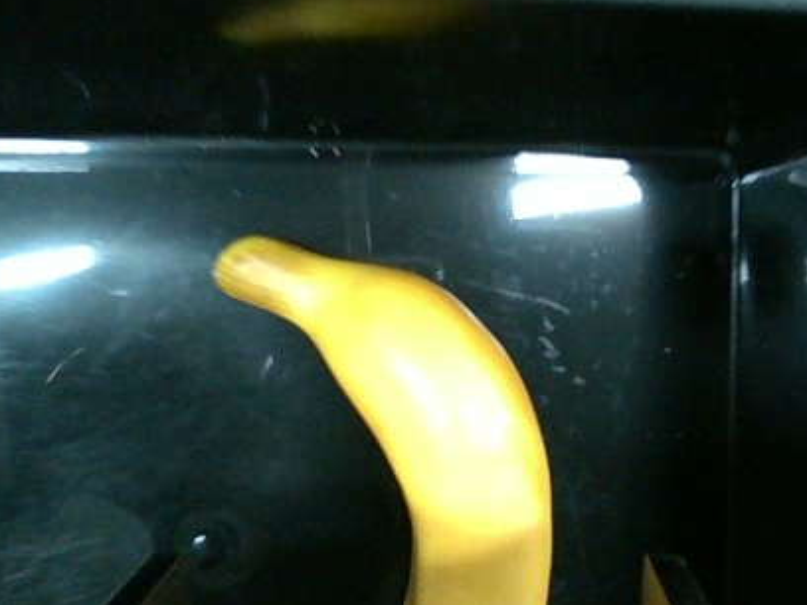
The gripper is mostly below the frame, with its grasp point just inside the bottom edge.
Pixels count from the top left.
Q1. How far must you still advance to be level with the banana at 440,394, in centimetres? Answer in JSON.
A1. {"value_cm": 1.4}

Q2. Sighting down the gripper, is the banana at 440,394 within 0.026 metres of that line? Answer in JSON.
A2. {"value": false}

